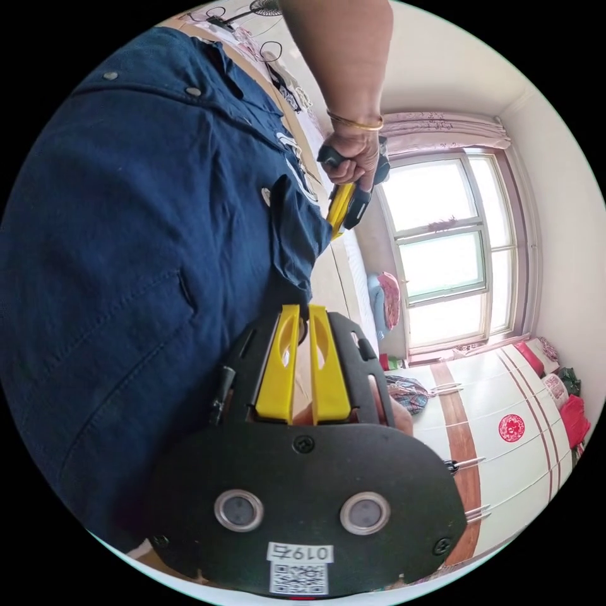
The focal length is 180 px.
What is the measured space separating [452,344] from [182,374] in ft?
16.851

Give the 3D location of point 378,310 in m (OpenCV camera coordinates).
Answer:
(1.219, 0.065, 2.756)

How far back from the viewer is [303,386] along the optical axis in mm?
336

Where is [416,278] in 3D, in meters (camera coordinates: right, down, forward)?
(2.472, -0.621, 3.424)

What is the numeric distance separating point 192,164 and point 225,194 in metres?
0.063

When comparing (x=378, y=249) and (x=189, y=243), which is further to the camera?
(x=378, y=249)

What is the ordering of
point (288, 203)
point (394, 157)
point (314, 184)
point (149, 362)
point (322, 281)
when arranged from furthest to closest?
point (394, 157), point (314, 184), point (322, 281), point (288, 203), point (149, 362)

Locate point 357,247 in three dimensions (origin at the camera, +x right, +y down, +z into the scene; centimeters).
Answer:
(87.1, -96.3, 271.9)

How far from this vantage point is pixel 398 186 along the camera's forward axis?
9.309 ft

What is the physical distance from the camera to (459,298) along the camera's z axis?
314.2cm

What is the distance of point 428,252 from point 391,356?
2492mm

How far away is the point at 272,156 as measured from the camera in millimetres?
348

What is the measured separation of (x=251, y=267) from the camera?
24.6 cm

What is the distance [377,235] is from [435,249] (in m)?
1.407

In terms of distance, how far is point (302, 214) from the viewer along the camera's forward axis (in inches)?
14.02

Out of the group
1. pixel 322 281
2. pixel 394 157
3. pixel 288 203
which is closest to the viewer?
pixel 288 203

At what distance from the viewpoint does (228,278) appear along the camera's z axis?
0.198 m

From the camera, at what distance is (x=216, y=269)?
180 mm

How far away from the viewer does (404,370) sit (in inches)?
128.70

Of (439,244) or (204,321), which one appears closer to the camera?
(204,321)

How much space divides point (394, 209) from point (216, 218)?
12.959ft

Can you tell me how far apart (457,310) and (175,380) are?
16.050 ft

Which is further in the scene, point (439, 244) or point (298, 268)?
point (439, 244)
